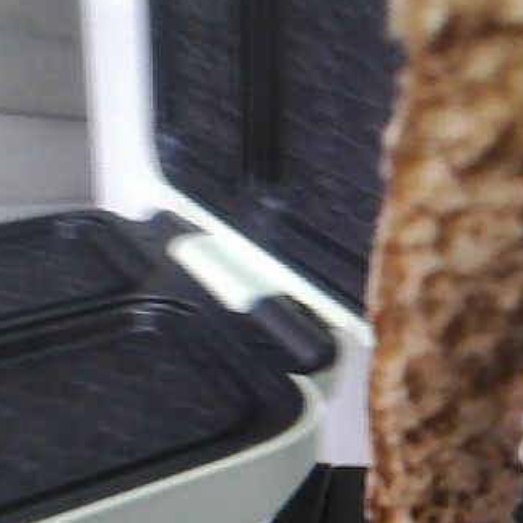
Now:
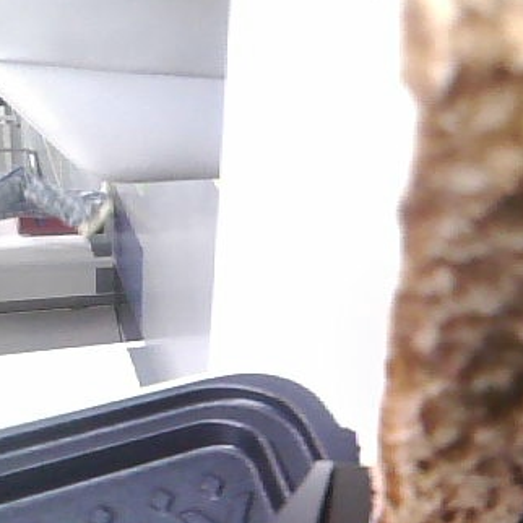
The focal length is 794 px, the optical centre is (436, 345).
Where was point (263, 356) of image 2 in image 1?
hidden
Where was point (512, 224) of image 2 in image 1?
moved
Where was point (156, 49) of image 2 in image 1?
[62, 185]
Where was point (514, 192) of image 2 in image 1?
moved
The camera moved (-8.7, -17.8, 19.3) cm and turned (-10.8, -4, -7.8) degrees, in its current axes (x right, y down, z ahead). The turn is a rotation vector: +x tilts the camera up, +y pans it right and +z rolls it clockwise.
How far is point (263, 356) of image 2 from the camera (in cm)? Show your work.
Same point in image 1: hidden, so can't triangulate
Estimated depth: about 50.3 cm
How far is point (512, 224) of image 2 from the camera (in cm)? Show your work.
Same point in image 1: it moved, so can't triangulate
Estimated depth: about 6.1 cm
